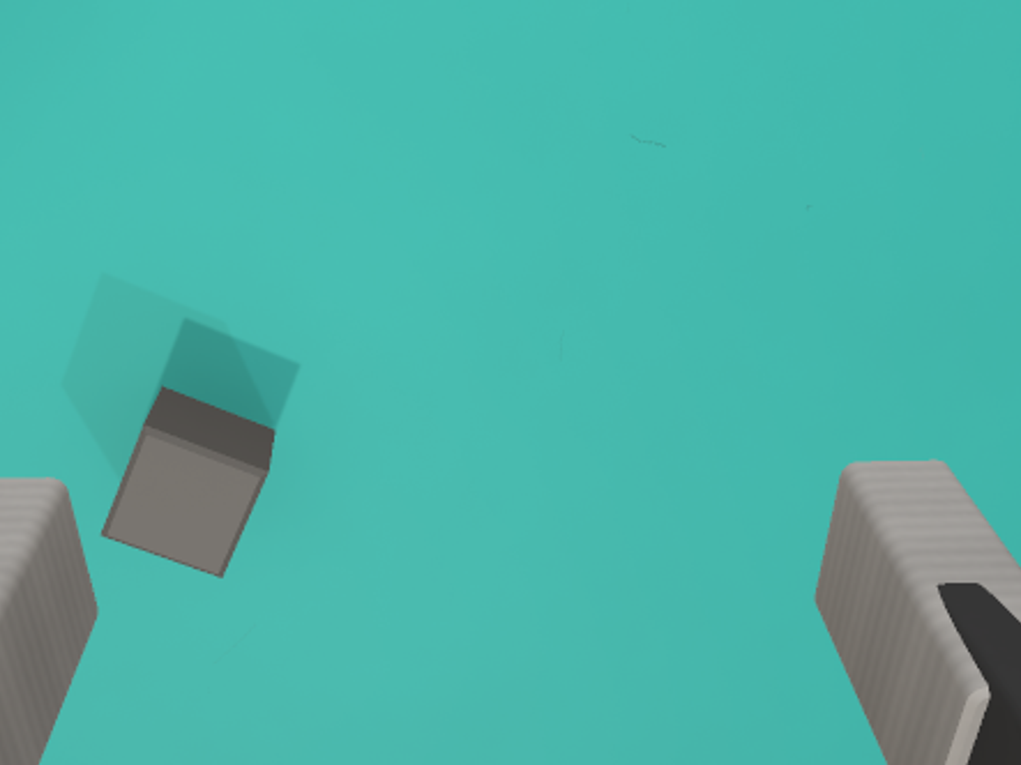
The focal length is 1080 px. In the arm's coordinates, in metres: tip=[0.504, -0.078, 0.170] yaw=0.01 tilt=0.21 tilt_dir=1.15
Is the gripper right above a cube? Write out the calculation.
Cube: pixel (190, 482)
Where the gripper would land: (384, 217)
Gap right in the picture ≈ -0.050 m
Gap up in the picture ≈ -0.055 m
Picture right, in the arm's axes = (cos(yaw), sin(yaw)) = (cos(0.01), sin(0.01)) = (1.000, 0.010)
Picture up, in the arm's axes = (-sin(yaw), cos(yaw)) = (-0.010, 1.000)
Move = gap right · picture right + gap up · picture up = -0.050 · (1.000, 0.010) + (-0.055) · (-0.010, 1.000) = (-0.049, -0.056) m
Target = tip + move = (0.504, -0.078) + (-0.049, -0.056) = (0.455, -0.134) m
Length of the move = √((-0.049)² + (-0.056)²) = 0.074 m
Lined up (within 0.02 m)? 0.074 ≥ 0.02, so no
